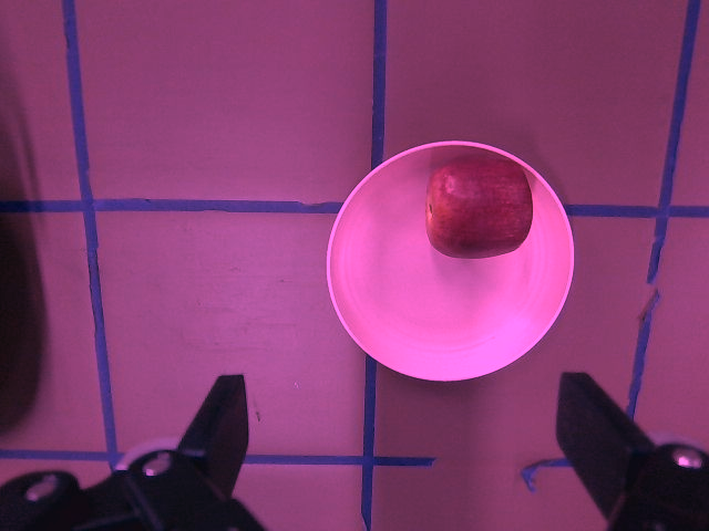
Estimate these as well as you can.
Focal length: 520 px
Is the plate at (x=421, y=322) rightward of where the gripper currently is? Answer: yes
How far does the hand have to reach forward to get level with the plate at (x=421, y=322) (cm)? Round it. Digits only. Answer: 28
